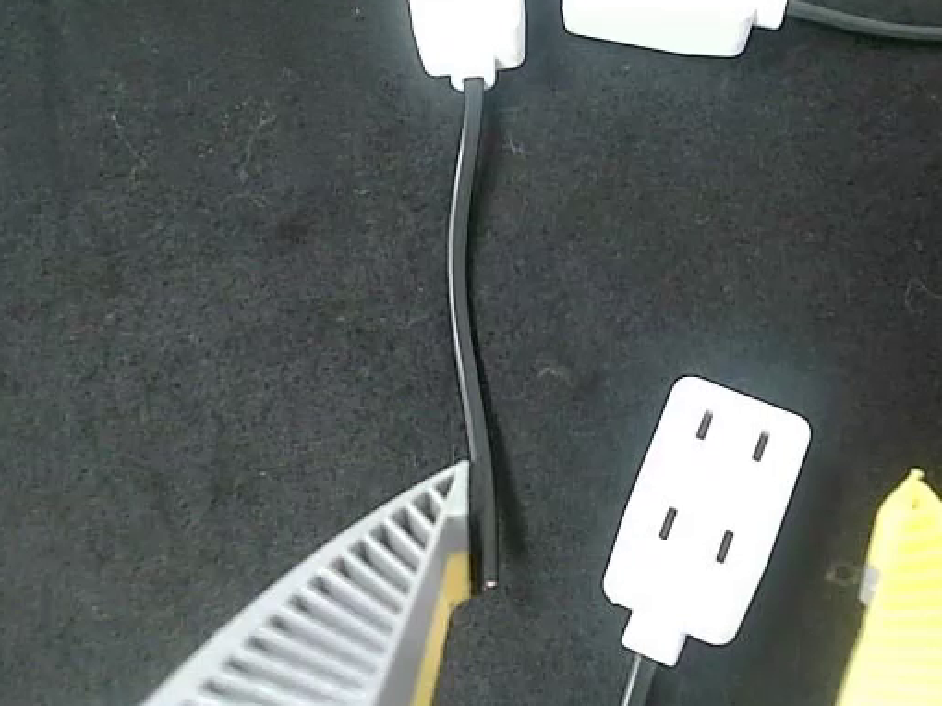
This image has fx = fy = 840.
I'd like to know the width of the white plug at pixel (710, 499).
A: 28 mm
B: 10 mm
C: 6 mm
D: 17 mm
A
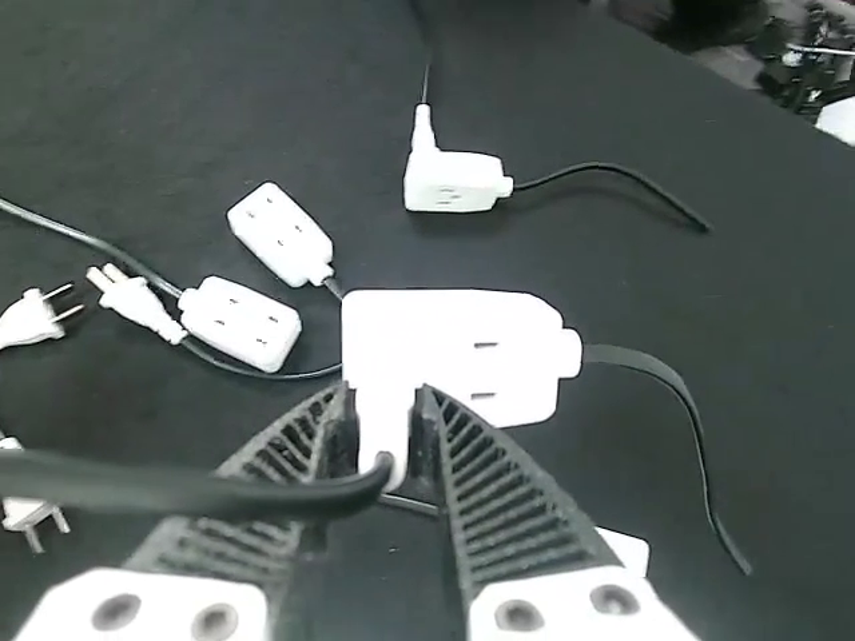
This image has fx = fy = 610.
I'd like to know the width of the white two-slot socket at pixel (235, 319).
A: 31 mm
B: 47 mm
A
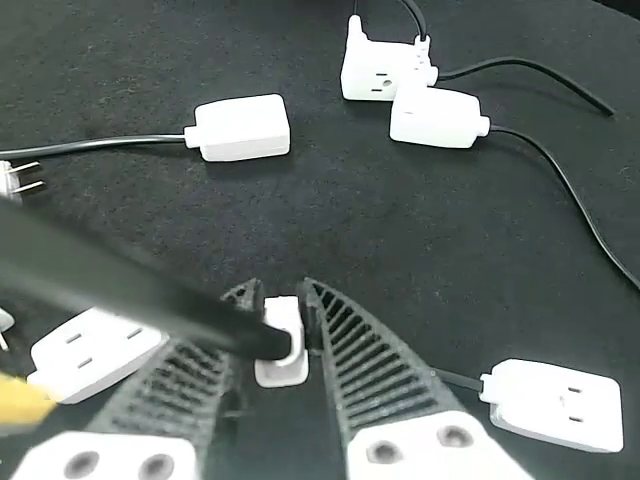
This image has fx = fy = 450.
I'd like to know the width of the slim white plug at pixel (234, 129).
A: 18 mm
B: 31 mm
B
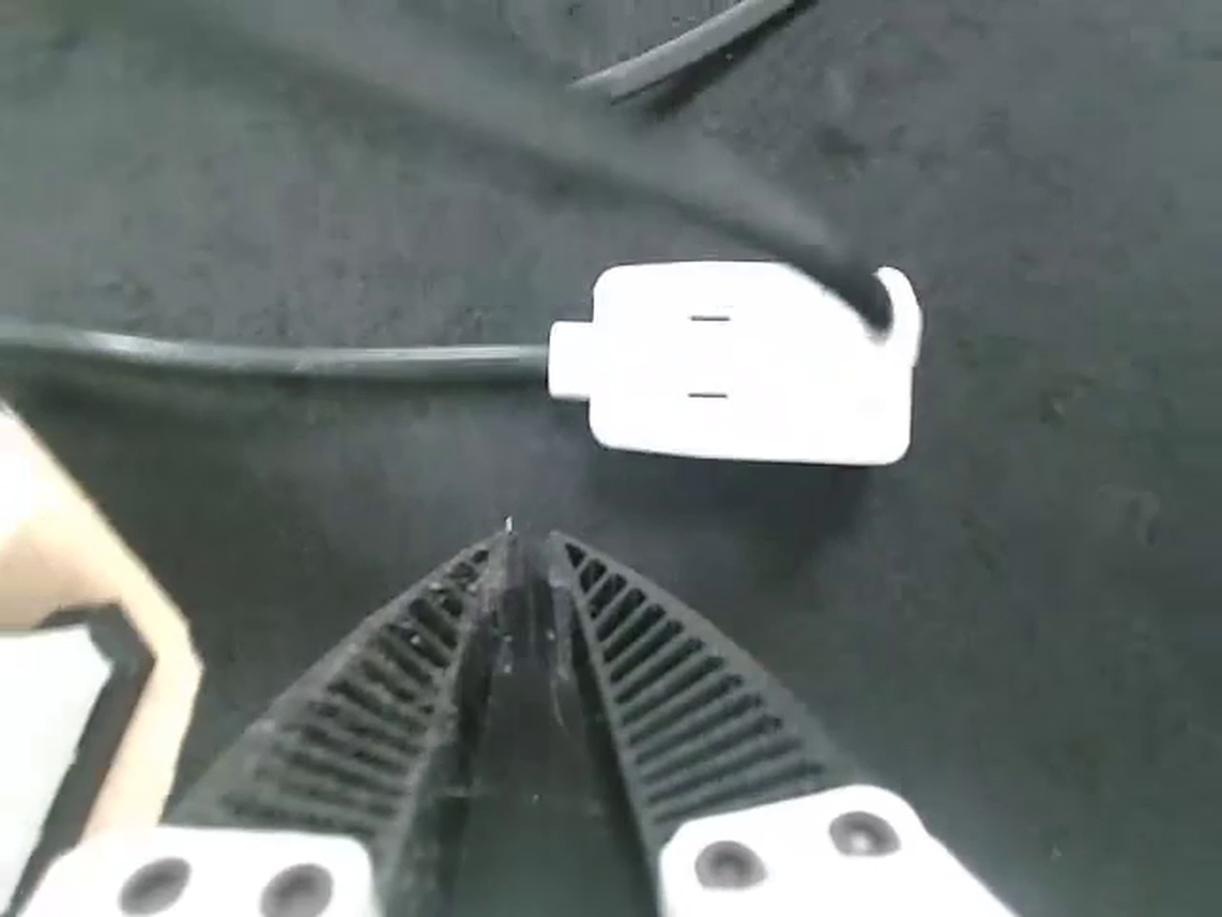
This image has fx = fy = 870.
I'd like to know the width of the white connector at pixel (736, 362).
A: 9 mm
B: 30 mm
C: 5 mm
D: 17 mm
B
